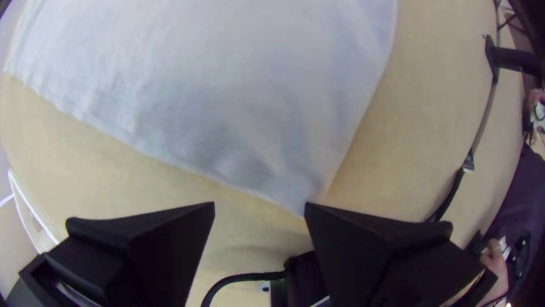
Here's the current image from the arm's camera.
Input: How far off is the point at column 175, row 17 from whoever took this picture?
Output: 9.3 cm
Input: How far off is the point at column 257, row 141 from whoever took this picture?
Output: 12.0 cm
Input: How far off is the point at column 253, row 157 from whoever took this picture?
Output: 12.3 cm
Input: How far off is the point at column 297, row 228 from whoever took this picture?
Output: 14.4 cm
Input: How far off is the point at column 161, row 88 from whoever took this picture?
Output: 10.9 cm
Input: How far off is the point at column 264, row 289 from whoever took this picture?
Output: 17.2 cm
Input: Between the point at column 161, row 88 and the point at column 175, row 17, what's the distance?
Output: 4.8 cm
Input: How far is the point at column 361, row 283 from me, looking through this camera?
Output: 5.1 cm
